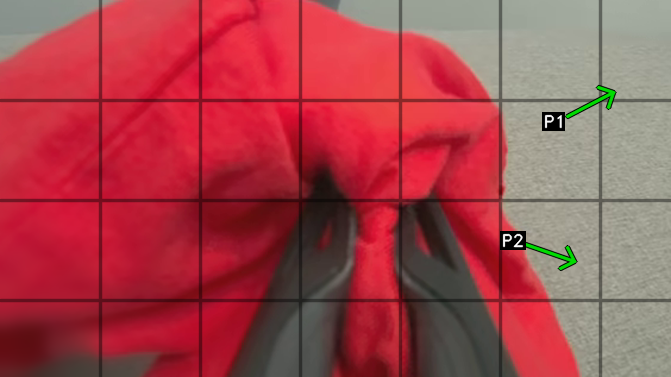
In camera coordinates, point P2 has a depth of 11 inches.
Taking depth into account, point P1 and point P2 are 7 inches apart.
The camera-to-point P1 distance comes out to 15 inches.
